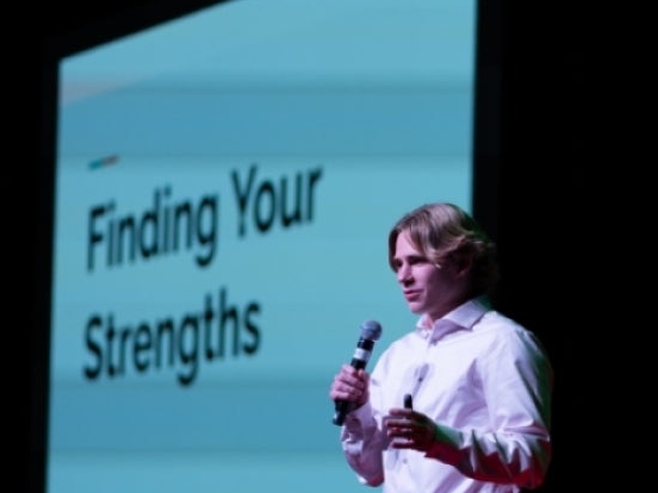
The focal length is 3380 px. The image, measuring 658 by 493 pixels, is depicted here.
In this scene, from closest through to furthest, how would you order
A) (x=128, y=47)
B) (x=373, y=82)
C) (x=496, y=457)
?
(x=496, y=457) < (x=373, y=82) < (x=128, y=47)

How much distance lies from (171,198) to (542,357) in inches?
165

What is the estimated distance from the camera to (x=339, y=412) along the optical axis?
591cm

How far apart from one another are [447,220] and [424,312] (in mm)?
186

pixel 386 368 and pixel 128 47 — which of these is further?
pixel 128 47

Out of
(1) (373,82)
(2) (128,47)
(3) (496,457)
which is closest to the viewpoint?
(3) (496,457)

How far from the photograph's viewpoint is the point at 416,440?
545cm

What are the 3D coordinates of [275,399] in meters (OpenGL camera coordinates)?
(-0.15, -0.42, -9.37)

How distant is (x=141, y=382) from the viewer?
10292 mm

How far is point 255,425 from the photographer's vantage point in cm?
946

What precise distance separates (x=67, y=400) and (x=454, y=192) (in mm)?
2732

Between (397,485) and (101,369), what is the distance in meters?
4.53

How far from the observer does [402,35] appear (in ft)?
29.3

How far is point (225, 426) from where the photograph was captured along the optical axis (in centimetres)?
967

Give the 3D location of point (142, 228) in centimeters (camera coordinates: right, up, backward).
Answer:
(-58, 6, -1045)

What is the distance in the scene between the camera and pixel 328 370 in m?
9.09

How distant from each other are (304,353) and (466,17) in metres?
1.20

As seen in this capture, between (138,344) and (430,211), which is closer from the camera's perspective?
(430,211)

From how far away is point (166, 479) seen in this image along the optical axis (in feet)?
32.7

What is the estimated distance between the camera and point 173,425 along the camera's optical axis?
10.0m

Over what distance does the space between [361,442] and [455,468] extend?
48 cm

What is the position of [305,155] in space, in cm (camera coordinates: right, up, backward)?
(-6, 25, -942)
